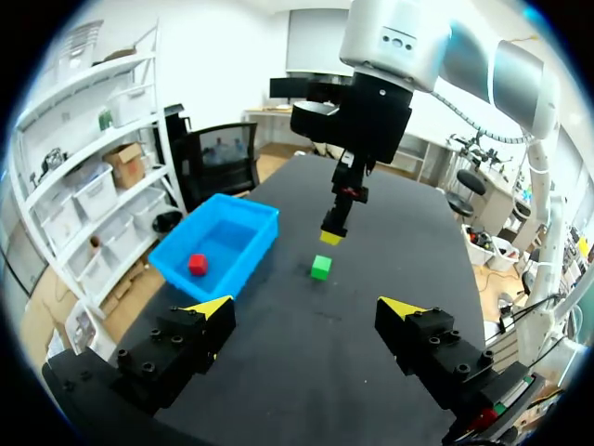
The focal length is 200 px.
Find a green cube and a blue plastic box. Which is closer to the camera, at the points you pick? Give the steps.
Green cube: pixel (320, 269), depth ≈ 34.1 cm
Blue plastic box: pixel (229, 229), depth ≈ 43.5 cm
Comparison: 34.1 < 43.5
Closer to the camera: green cube
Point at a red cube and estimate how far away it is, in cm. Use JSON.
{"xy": [199, 264], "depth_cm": 31.6}
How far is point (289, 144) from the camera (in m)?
3.15
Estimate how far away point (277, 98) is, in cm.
255.6
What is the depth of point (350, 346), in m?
0.26
